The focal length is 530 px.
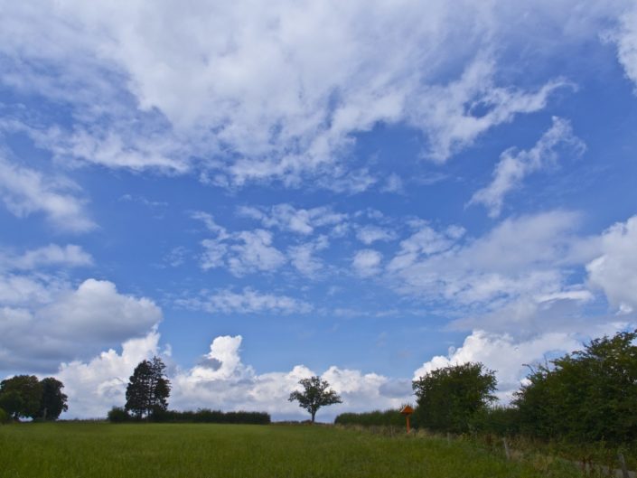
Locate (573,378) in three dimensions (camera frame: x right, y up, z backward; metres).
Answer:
(9.77, -5.33, -20.22)

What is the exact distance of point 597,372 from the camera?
1906 cm

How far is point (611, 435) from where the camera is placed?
712 inches

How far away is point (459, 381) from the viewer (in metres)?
33.8

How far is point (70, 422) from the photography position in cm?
7481

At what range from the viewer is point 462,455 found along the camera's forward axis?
20000mm

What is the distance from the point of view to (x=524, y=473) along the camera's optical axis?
15.9 metres

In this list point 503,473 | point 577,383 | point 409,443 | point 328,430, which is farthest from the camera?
point 328,430

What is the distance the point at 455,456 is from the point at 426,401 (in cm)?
1991

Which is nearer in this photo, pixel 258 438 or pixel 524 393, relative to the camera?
pixel 524 393

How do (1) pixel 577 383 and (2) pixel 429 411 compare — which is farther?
(2) pixel 429 411

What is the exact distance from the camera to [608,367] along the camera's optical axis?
18.7 metres

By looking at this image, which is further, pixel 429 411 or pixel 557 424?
pixel 429 411

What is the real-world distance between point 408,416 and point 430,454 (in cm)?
1935

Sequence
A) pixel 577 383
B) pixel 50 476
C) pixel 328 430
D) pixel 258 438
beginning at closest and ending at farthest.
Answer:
pixel 50 476 < pixel 577 383 < pixel 258 438 < pixel 328 430

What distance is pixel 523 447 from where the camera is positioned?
67.3 feet

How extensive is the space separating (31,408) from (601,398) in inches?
3215

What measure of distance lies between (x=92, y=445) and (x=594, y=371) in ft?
70.0

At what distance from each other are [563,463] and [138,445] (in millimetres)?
18068

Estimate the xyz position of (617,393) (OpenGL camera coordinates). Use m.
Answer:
(10.10, -5.22, -17.81)

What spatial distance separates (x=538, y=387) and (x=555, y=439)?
2274 millimetres

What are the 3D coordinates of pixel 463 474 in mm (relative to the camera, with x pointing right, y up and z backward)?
(4448, -7211, -16125)

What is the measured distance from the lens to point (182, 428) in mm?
50312
